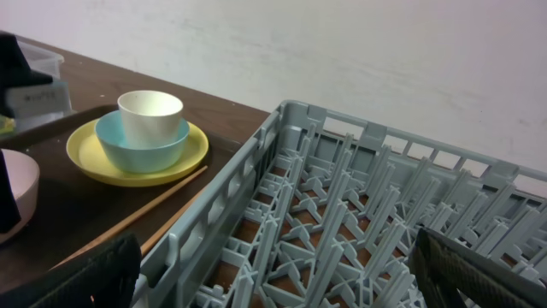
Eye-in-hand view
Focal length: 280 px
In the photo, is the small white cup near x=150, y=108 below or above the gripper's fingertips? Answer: In the photo, the small white cup near x=150, y=108 is above the gripper's fingertips.
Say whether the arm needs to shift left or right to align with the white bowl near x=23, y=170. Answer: To bring the tool in line with the white bowl near x=23, y=170, nudge it left.
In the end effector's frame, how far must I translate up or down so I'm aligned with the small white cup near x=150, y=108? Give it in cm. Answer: The gripper's vertical error to the small white cup near x=150, y=108, expressed in its own frame, is 2.8 cm down.
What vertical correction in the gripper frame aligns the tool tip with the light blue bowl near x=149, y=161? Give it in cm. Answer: The up/down move of the end effector in its own frame that lines it up with the light blue bowl near x=149, y=161 is 8.3 cm down.
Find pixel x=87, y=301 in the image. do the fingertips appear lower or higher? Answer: In the image, the fingertips appear higher than pixel x=87, y=301.
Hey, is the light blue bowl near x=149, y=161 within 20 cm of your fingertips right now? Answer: no
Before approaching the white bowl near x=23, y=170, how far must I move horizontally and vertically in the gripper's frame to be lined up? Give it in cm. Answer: The alignment correction needed for the white bowl near x=23, y=170 in the gripper frame is 25.9 cm left and 6.5 cm down.
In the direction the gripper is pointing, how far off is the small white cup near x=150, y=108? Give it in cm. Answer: The remaining forward travel before the fingers are even with the small white cup near x=150, y=108 is 28.7 cm.
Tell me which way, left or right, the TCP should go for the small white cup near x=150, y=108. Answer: The lateral correction needed for the small white cup near x=150, y=108 is to the left.
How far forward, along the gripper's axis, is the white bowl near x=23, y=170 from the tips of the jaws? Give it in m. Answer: Only counting the approach direction, the white bowl near x=23, y=170 is forward of the fingertip plane by 0.179 m.
